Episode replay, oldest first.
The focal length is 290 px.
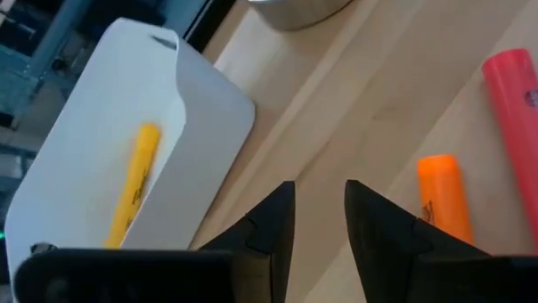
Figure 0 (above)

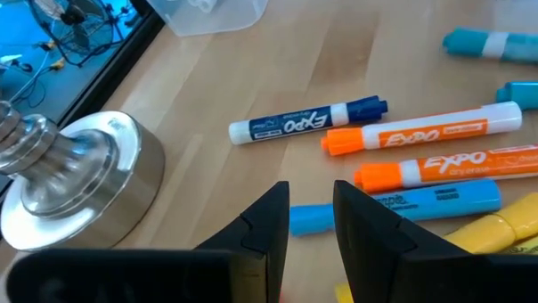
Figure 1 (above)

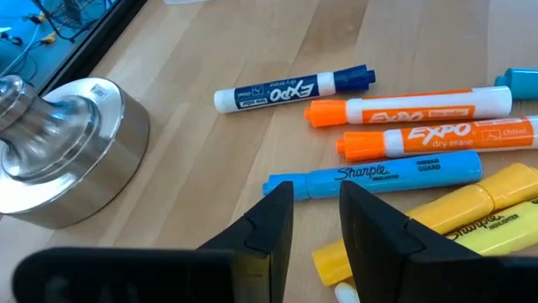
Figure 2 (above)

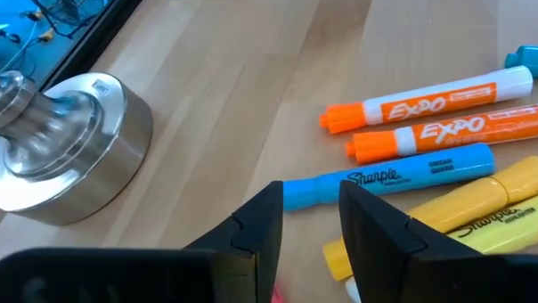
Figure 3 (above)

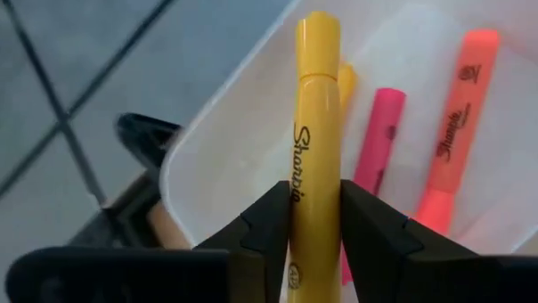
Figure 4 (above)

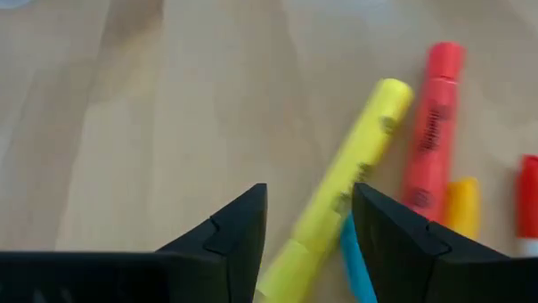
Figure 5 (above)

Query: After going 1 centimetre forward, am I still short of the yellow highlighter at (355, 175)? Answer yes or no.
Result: yes
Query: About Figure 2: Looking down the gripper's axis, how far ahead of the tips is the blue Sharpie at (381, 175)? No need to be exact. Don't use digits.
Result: five centimetres
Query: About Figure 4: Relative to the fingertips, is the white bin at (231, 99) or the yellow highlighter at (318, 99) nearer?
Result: the yellow highlighter
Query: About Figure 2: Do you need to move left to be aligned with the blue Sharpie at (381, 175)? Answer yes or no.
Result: no
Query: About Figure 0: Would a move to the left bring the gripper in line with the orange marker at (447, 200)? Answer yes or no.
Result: no
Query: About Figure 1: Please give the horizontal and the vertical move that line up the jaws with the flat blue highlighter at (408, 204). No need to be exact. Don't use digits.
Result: six centimetres right; three centimetres down
